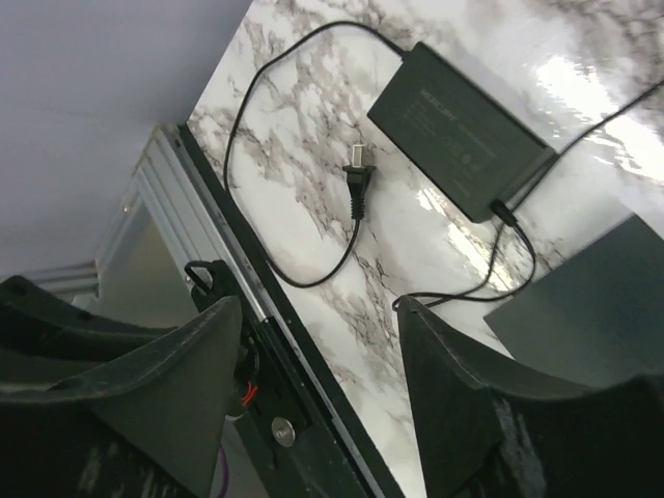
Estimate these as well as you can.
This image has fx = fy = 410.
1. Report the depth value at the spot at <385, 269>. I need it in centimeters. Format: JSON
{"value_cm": 32.2}
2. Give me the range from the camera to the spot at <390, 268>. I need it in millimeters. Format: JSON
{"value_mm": 319}
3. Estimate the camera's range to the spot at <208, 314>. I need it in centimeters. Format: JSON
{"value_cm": 12.2}
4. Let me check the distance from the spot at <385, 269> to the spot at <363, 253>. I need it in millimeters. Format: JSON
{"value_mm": 23}
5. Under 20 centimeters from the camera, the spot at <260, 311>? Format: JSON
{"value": false}
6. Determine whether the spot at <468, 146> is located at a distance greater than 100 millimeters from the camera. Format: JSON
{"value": true}
